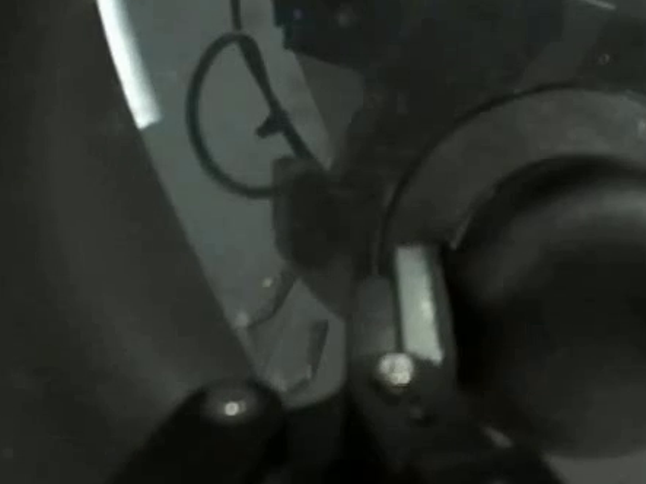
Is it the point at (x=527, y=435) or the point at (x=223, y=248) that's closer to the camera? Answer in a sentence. Comparing the point at (x=527, y=435) with the point at (x=223, y=248), the nearer to the camera is the point at (x=527, y=435).
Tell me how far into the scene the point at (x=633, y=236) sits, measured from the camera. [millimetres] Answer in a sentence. In this image, the depth of the point at (x=633, y=236) is roughly 151 mm.
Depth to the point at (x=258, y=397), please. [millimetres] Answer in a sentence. From the lens, the point at (x=258, y=397) is about 121 mm away.
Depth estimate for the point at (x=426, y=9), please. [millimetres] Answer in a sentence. The camera is separated from the point at (x=426, y=9) by 195 mm.
